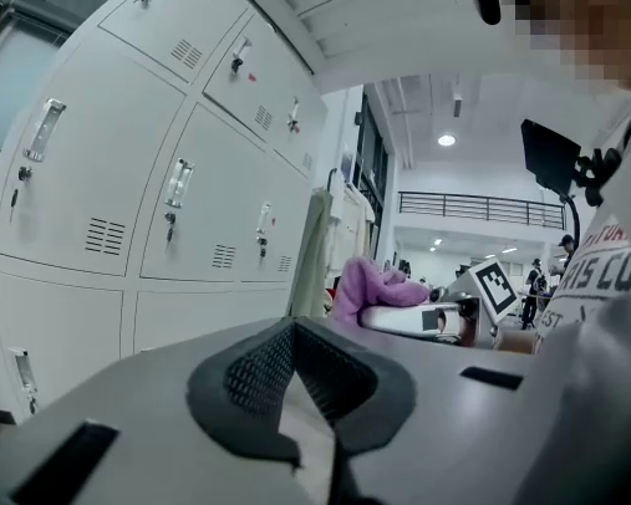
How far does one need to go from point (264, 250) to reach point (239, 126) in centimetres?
38.4

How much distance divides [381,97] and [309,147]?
14.930 feet

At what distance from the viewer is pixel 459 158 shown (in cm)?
538.3

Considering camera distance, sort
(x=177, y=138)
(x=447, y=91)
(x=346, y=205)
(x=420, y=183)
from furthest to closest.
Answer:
(x=420, y=183), (x=447, y=91), (x=346, y=205), (x=177, y=138)

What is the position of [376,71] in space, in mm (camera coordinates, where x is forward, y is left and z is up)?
(1137, -569, 1497)

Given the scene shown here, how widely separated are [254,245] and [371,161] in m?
4.708

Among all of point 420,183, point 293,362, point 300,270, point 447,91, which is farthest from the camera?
point 420,183

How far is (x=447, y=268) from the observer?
227.42 inches

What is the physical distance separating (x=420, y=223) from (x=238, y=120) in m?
6.760

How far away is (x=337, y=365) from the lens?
80mm

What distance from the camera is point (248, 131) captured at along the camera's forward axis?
457 millimetres

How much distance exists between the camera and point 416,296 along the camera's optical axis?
0.566 ft

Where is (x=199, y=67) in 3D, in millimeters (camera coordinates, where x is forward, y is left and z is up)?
(270, 273, 443)

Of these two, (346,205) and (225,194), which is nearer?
(225,194)

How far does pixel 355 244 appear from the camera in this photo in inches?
63.50

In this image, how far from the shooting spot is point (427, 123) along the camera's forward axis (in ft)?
14.277

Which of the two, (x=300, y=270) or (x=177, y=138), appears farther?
(x=300, y=270)

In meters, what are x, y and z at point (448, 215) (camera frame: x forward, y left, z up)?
(5.645, -4.500, 1.103)

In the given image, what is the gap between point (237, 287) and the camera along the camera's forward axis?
1.785ft

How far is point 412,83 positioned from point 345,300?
18.291 ft

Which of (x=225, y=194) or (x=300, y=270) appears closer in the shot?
(x=225, y=194)

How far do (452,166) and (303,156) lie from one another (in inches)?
291.36

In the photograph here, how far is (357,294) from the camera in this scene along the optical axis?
17.1 cm
